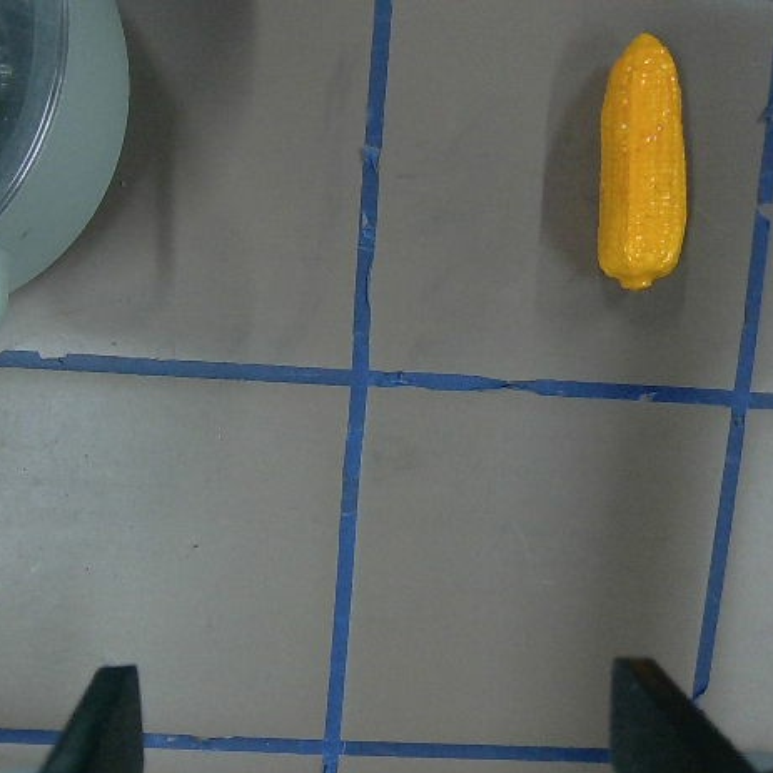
### to point at the corn @ (643, 159) how must the gripper move in left right and up down
Use a full sentence.
To aim the arm at the corn @ (643, 159), jog it 163 millimetres to the right and 163 millimetres up.

### Would moving the gripper 200 millimetres in its pointing direction leave it still before the corn @ (643, 159)? Yes or no?
Yes.

